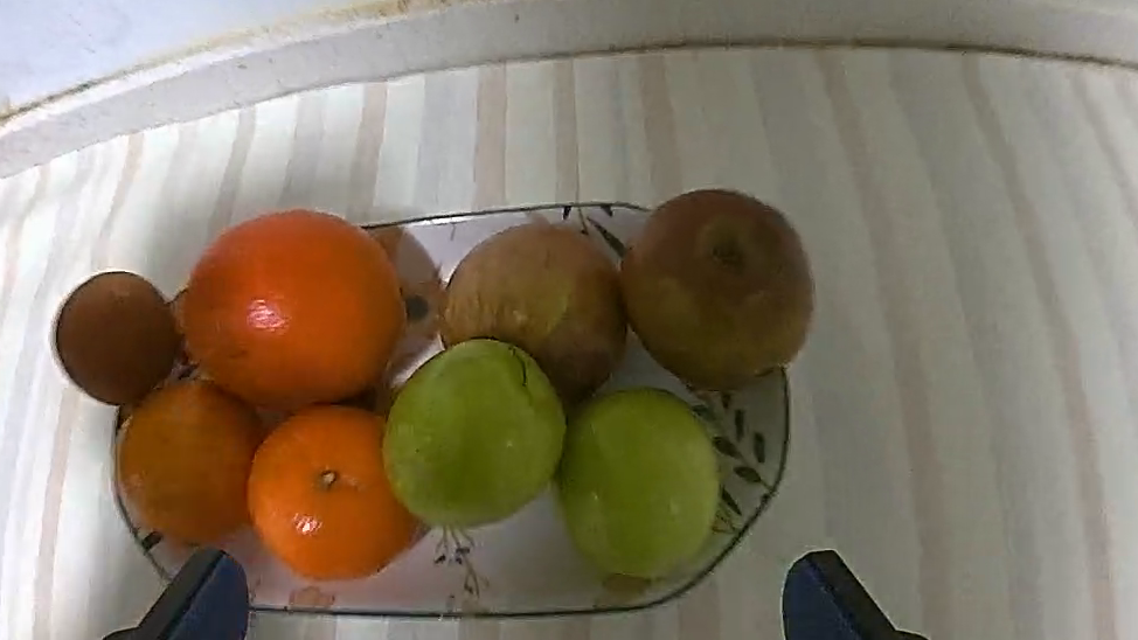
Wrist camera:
The true width of the green apple @ (474, 428) is 5.6 cm.
In this image, the depth of the green apple @ (474, 428) is roughly 20.3 cm.
Looking through the camera, the fruit plate @ (520, 564) is about 25.2 cm away.
